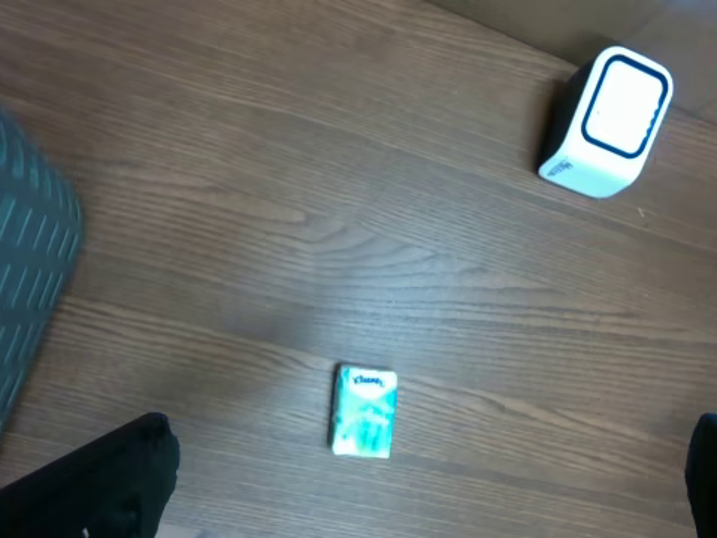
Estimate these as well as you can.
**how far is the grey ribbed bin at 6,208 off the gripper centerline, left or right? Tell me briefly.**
About 207mm to the left, I think.

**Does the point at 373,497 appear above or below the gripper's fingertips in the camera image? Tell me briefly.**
The point at 373,497 appears below the gripper's fingertips in the camera image.

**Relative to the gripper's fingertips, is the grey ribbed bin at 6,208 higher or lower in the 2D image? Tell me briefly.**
The grey ribbed bin at 6,208 is higher in the 2D image.

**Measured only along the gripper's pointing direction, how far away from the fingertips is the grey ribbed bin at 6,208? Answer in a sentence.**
That'd be 163mm.

